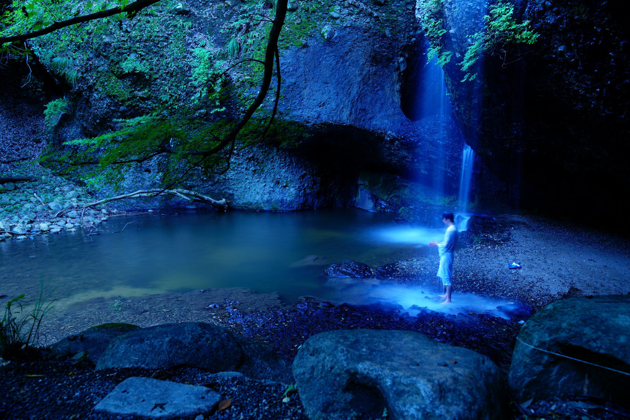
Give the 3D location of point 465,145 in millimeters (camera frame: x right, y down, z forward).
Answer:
(6425, -2770, 13570)

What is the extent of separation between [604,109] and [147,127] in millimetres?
8349

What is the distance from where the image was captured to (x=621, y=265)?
664 centimetres

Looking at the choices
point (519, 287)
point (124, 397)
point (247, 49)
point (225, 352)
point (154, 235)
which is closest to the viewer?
point (124, 397)

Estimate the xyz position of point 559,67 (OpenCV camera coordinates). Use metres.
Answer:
(5.14, -3.00, 6.69)

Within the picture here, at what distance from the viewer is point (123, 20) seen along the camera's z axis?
15414mm

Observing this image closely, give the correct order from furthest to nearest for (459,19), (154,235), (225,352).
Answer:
(154,235), (459,19), (225,352)

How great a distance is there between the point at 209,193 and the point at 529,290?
51.5 ft

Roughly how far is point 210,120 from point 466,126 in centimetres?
906

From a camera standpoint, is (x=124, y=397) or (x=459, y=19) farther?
(x=459, y=19)

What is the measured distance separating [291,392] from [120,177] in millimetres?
3579

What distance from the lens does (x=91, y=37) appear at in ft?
51.2

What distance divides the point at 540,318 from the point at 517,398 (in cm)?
66

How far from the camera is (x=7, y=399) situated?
2.16 metres

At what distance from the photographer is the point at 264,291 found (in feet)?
21.9

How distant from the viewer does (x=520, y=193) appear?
11688mm

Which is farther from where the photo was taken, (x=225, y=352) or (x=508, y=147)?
(x=508, y=147)

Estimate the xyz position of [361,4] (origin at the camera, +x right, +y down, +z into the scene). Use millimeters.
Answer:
(2083, -9312, 14383)

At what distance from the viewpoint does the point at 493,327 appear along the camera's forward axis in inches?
183

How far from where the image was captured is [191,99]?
5453 mm

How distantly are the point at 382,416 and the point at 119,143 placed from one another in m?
4.37

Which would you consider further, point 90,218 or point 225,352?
point 90,218

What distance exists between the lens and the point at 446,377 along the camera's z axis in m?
2.08
